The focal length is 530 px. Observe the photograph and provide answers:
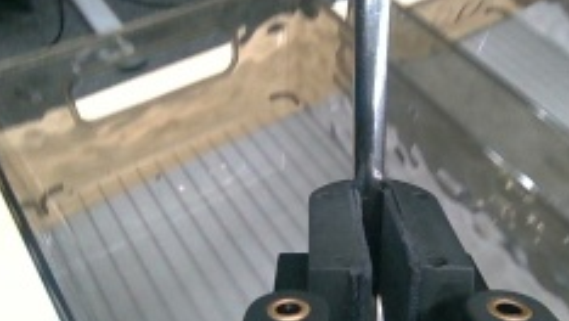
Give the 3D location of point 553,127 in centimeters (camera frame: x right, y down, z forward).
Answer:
(10.7, -1.3, 20.4)

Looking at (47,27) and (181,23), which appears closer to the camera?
(181,23)

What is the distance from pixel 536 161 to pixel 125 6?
57.19 inches

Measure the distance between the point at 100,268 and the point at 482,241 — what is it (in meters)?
0.170

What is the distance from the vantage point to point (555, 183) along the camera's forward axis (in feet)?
0.700

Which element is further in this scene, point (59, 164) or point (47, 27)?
point (47, 27)

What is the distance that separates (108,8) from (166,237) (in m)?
1.332

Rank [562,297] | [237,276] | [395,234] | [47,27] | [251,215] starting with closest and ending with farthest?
[395,234] < [562,297] < [237,276] < [251,215] < [47,27]

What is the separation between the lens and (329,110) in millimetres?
292

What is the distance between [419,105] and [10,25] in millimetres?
1478

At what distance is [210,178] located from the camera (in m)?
0.277

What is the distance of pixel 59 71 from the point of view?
234mm

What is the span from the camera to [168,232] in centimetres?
25.6

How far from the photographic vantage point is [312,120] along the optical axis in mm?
304

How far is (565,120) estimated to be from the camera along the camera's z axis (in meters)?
0.311

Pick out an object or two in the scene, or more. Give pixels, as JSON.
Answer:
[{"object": "thin metal chopstick", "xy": [370, 35]}]

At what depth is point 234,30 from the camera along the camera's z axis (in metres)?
0.267

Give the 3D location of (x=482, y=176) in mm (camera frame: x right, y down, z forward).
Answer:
(78, 6, 201)
